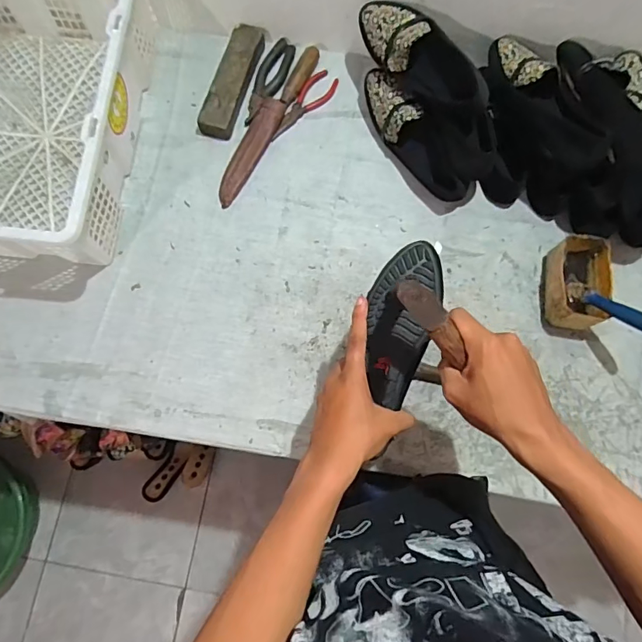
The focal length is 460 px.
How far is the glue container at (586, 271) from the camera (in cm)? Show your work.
Edge pixels: (577, 235), (577, 331)
Real size parallel to the image plane: about 13.9 cm
Size in pixels = 331 - 235 = 96 px
Distance from the camera = focal length * real size / size in pixels = 460 * 13.9 / 96 = 66.6 cm
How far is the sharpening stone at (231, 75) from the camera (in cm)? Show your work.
Edge pixels: (252, 25), (210, 137)
Real size parallel to the image plane: about 19.8 cm
Size in pixels = sqrt((252 - 210)^2 + (137 - 25)^2) = 120 px
Distance from the camera = focal length * real size / size in pixels = 460 * 19.8 / 120 = 75.9 cm
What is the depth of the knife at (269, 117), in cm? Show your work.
Edge pixels: (313, 46), (219, 202)
Real size parallel to the image plane: about 30.2 cm
Size in pixels = sqrt((313 - 219)^2 + (202 - 46)^2) = 182 px
Distance from the camera = focal length * real size / size in pixels = 460 * 30.2 / 182 = 76.3 cm
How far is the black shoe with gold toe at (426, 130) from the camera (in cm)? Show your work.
Edge pixels: (364, 82), (473, 192)
Real size parallel to the image plane: about 24.2 cm
Size in pixels = sqrt((473 - 364)^2 + (192 - 82)^2) = 155 px
Distance from the camera = focal length * real size / size in pixels = 460 * 24.2 / 155 = 71.8 cm
